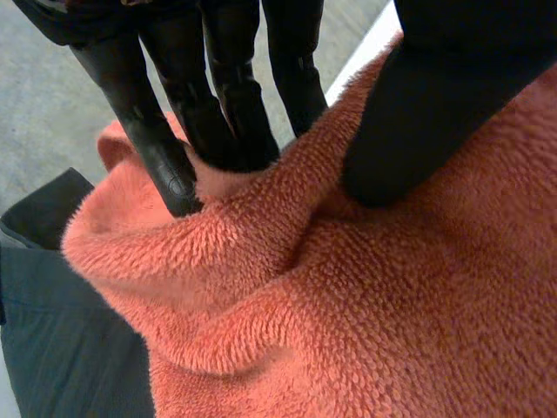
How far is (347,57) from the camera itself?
583 millimetres

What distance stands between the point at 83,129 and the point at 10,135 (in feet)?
0.312

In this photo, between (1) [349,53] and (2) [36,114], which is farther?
(1) [349,53]

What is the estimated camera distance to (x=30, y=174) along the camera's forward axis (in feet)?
1.633

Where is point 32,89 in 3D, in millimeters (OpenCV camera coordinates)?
(-346, -172, 476)

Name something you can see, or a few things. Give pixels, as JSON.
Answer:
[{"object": "orange towel", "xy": [348, 305]}]

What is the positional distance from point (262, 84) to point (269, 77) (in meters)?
0.015

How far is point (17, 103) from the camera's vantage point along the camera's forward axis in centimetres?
47.5

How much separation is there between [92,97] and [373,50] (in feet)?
1.373

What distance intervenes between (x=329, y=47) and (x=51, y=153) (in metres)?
0.467

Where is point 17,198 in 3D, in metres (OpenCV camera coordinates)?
(-0.386, -0.019, 0.499)

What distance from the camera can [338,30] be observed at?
0.570m

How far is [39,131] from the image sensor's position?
0.489 meters

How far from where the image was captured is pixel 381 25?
0.535 metres

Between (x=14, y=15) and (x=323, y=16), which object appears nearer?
(x=14, y=15)

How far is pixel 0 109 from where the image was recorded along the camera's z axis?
471 millimetres

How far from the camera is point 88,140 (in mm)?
508
